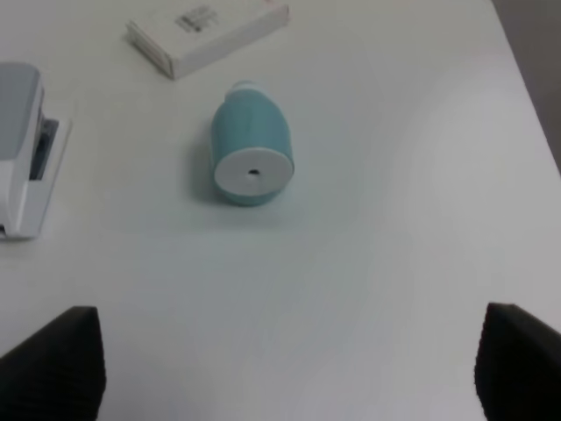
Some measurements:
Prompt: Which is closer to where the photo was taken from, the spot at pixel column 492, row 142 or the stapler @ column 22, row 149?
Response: Should be the stapler @ column 22, row 149.

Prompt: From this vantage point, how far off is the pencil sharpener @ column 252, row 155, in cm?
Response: 37.5 cm or so.

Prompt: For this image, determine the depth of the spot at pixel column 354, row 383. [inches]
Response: Roughly 14.1 in.

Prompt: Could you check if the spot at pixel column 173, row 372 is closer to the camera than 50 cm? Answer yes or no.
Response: yes

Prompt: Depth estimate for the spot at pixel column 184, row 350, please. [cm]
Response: The spot at pixel column 184, row 350 sits about 36.9 cm away.

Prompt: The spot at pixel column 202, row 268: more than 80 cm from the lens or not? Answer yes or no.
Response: no

